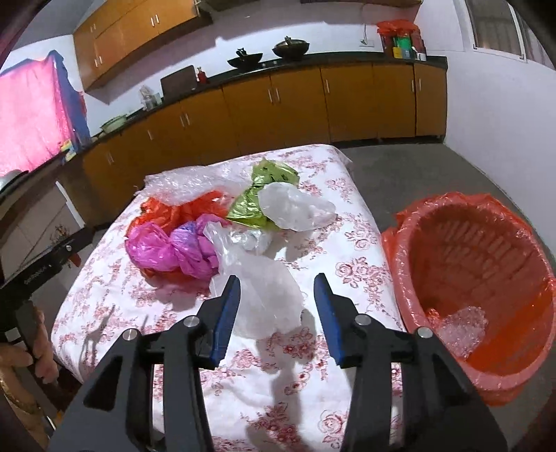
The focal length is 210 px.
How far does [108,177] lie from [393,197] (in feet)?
7.19

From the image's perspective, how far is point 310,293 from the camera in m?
0.20

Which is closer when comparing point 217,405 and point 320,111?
point 217,405

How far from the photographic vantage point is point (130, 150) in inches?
64.74

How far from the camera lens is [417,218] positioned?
0.23 metres

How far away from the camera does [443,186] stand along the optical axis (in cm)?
103.6

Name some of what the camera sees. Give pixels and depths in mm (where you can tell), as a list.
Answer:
- red-lined round plastic basket [410,240]: 210 mm
- clear bag [264,296]

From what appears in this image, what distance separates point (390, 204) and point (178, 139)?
5.578ft

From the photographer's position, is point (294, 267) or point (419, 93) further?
point (419, 93)

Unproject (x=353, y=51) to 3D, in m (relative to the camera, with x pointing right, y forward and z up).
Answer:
(0.734, 1.460, 1.699)

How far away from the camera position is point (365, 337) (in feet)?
0.22

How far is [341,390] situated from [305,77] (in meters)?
1.69

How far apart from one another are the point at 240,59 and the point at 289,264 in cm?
181.2

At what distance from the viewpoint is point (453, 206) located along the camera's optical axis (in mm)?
238

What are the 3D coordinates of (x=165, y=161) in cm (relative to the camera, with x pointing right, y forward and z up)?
(-105.1, 174.4, 60.4)

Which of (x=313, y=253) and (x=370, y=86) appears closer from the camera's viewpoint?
(x=313, y=253)

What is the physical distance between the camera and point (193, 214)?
0.887 ft

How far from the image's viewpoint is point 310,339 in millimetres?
161
